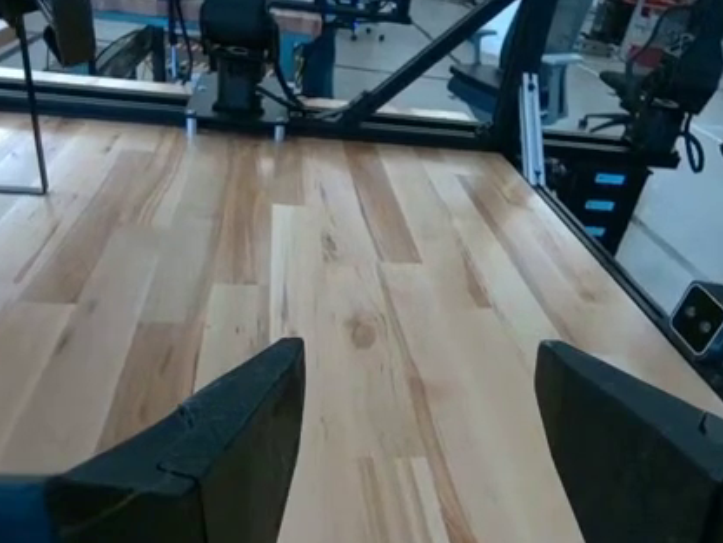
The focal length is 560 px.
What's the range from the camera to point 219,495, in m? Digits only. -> 0.063
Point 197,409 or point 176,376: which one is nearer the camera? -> point 197,409
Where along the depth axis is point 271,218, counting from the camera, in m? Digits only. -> 0.535
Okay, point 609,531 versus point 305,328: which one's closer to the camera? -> point 609,531
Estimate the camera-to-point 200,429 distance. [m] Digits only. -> 0.069
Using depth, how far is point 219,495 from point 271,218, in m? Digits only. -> 0.482
